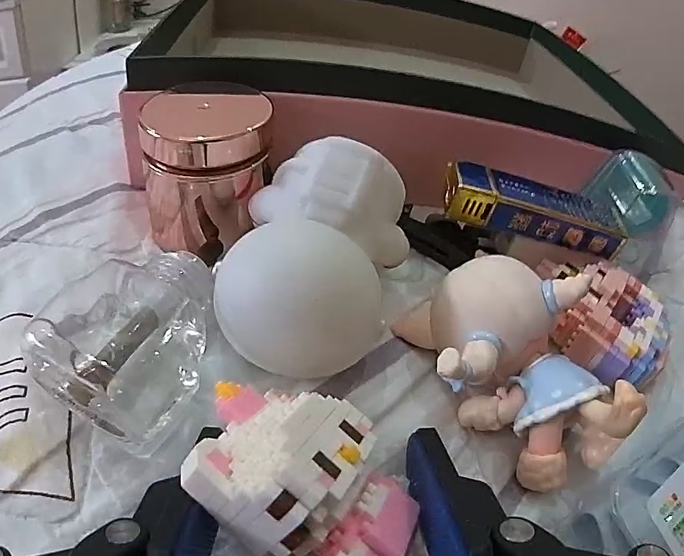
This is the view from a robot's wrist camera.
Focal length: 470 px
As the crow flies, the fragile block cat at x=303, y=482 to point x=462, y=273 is 3 in.
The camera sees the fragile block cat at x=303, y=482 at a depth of 3 in.
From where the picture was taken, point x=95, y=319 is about 5 in away.
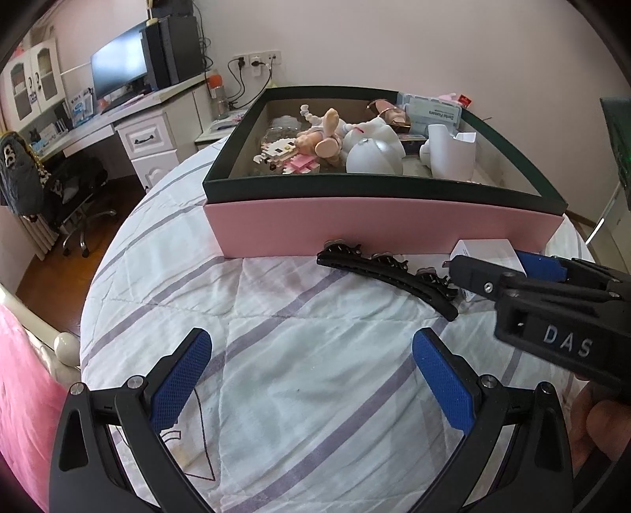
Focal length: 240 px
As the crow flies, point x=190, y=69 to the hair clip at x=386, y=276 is 51 in.
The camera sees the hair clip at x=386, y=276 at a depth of 5 in.
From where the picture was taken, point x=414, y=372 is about 4 in away.
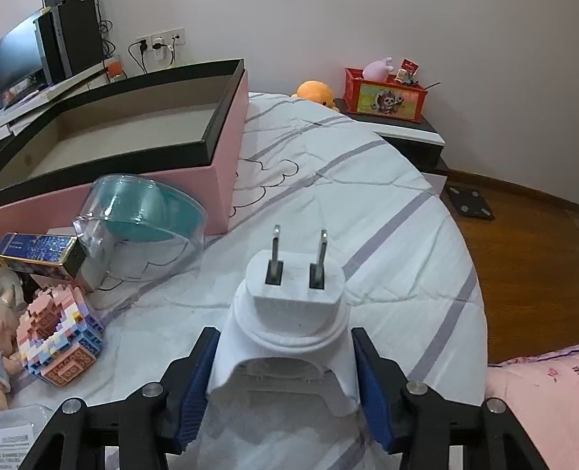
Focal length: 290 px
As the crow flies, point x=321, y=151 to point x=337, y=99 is 45 in.
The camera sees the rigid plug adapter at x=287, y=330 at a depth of 3 in.
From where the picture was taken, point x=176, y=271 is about 6 in away.
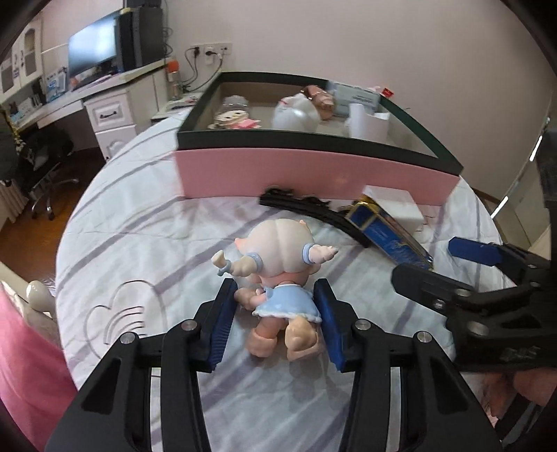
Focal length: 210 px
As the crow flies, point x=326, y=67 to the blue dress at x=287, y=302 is 56 in.
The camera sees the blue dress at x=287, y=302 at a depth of 4 in.
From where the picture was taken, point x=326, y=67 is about 40 in away.
